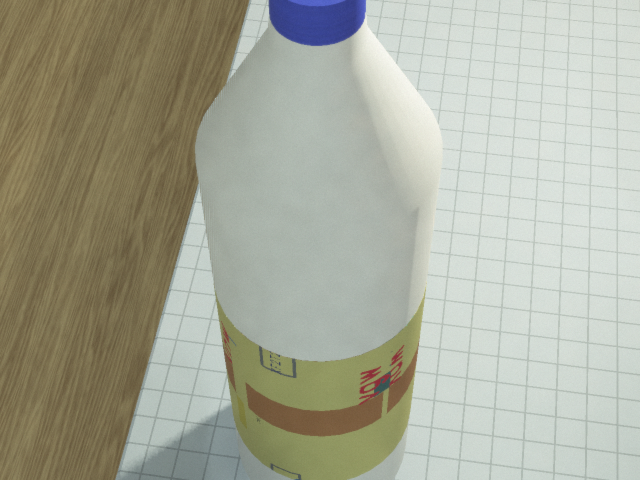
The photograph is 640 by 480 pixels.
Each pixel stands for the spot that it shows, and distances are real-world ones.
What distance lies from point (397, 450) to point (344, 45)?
26.3 cm

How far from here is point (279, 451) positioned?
1.671ft

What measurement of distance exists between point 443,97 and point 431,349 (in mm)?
190

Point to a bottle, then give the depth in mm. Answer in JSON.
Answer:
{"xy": [319, 243], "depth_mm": 371}

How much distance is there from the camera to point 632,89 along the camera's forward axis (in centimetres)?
72.9

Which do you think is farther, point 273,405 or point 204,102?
point 204,102

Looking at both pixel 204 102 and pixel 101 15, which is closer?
pixel 204 102

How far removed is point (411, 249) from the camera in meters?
0.399

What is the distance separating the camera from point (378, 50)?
36.0cm

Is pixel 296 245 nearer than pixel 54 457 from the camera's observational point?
Yes

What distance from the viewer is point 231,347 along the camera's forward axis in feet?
1.525

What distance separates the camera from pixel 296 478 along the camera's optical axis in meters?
0.527

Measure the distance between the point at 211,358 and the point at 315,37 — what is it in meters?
0.311

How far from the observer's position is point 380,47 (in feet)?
1.192

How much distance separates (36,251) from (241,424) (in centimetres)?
108.5

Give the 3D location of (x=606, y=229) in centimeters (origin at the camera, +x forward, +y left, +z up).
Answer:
(66.3, -17.0, 0.6)

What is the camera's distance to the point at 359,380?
0.452m

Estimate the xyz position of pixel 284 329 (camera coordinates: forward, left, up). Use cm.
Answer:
(41.9, 1.3, -3.4)
